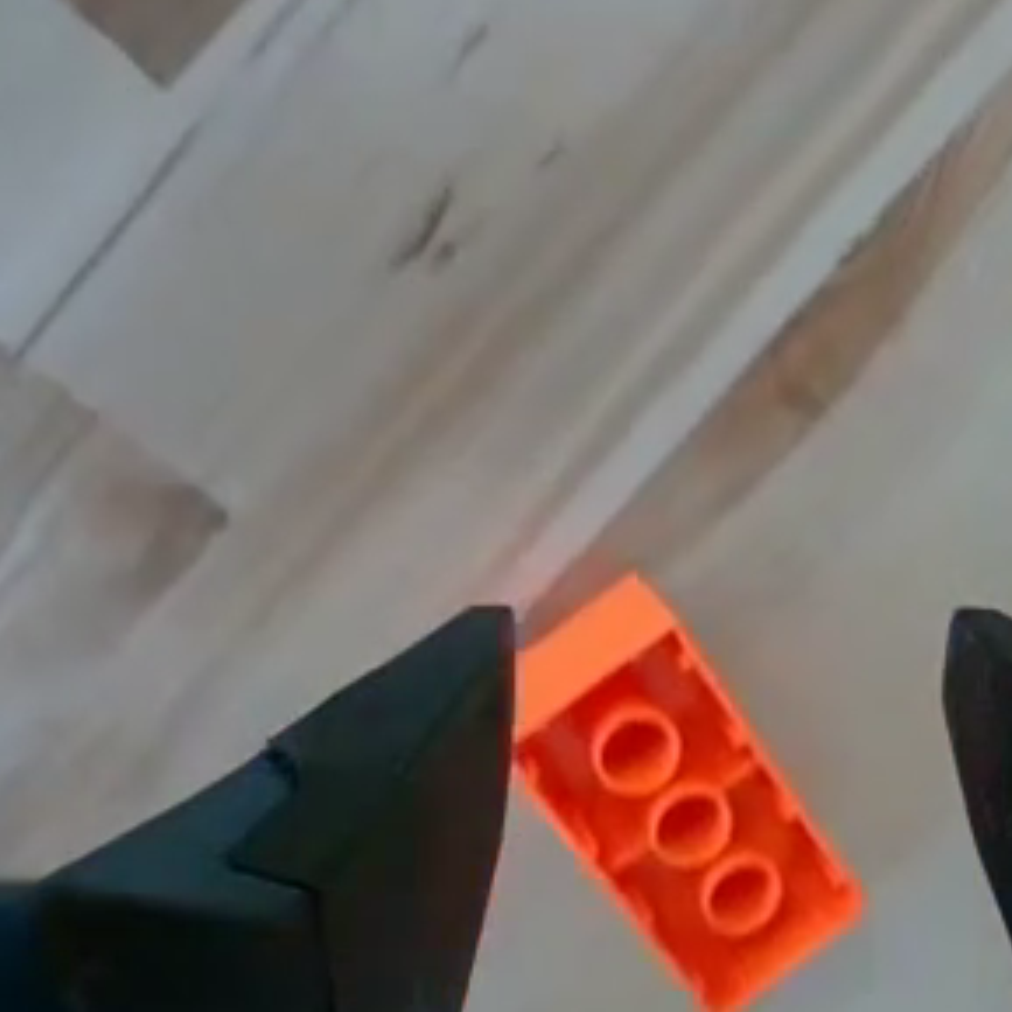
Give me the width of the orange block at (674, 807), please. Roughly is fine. 3 cm
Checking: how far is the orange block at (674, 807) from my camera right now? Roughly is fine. 17 cm
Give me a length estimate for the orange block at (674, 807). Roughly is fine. 7 cm
